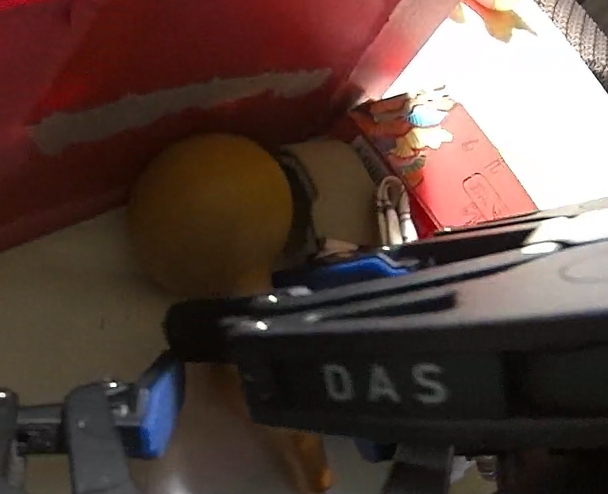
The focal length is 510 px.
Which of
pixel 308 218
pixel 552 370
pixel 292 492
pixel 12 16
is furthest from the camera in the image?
pixel 308 218

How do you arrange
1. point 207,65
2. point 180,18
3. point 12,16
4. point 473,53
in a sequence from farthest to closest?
point 473,53 > point 207,65 > point 180,18 > point 12,16

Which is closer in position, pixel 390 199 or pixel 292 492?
pixel 292 492

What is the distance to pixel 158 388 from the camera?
0.111 meters

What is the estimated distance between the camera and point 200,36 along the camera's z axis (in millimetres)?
128

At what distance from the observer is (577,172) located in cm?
38.0

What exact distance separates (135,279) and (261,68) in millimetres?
88

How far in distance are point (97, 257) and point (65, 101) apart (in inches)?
3.00

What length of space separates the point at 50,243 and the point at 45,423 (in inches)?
3.89

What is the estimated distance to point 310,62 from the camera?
0.587 ft

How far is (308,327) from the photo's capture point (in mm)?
80

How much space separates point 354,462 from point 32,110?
16.4 cm

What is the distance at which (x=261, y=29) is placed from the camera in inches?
5.57

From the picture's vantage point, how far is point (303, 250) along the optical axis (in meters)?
0.188

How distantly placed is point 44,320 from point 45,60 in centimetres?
9.6

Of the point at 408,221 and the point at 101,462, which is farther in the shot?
the point at 408,221

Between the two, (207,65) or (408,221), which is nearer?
(207,65)

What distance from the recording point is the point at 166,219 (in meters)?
0.155

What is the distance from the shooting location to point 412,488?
0.223 feet

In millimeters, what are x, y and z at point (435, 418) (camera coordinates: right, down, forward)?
(18, 23, 66)

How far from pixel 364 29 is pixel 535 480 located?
164 millimetres

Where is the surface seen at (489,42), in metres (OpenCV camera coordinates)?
(0.176, -0.188, 0.425)

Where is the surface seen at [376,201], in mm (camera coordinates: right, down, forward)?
(29, -18, 198)
